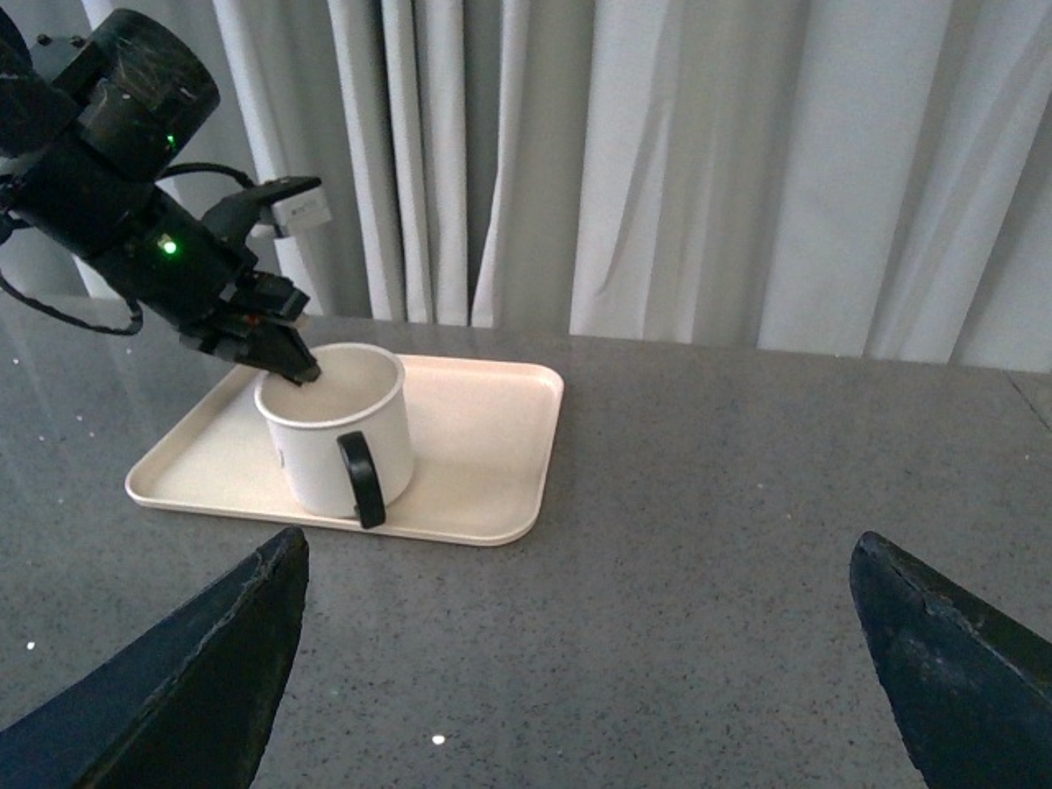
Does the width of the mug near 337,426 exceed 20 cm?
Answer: No.
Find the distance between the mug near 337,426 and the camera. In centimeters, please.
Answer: ~40.1 cm.
